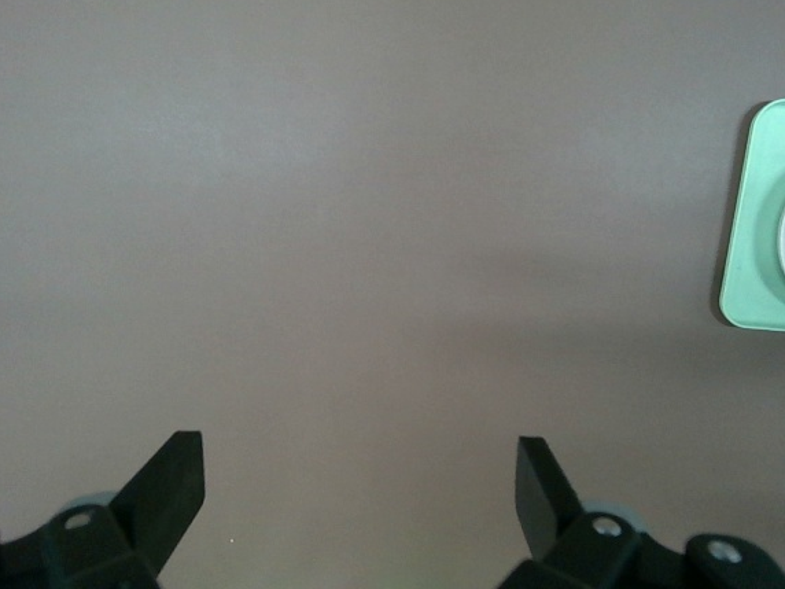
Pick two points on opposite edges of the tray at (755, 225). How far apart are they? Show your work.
Actual span ≈ 26.6 cm
Edge pixels: (774, 102), (774, 330)
Span in pixels = 330 − 102 = 228 px
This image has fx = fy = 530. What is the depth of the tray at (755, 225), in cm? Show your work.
Depth = focal length × actual span ÷ span in pixels = 530 × 26.6 ÷ 228 = 61.8 cm
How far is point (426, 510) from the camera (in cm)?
66.0
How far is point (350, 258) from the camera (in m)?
0.622
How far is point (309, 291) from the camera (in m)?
0.626
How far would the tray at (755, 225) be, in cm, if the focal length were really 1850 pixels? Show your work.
Depth = focal length × actual span ÷ span in pixels = 1850 × 26.6 ÷ 228 = 215.8 cm
